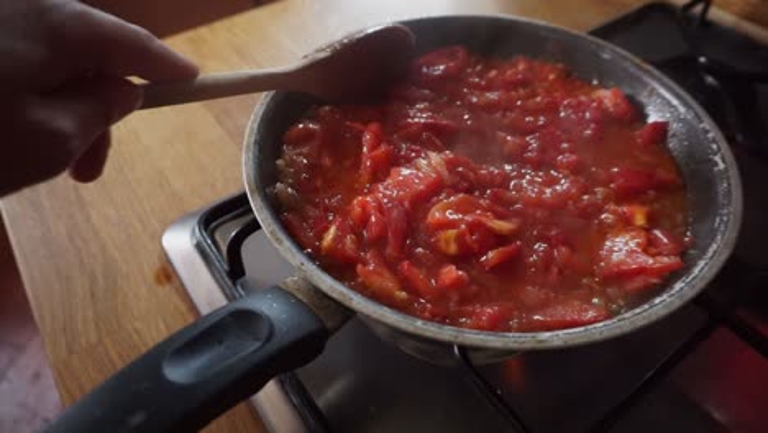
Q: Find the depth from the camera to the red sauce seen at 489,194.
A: 522 mm
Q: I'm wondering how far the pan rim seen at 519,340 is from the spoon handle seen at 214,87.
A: 196 mm
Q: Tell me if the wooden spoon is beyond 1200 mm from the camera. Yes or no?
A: No
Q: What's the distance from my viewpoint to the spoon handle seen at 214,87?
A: 454 mm
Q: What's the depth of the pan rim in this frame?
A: 416 mm
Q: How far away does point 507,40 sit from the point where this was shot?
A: 612 mm
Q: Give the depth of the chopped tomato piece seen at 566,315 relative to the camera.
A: 466 mm
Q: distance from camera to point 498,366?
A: 500 mm
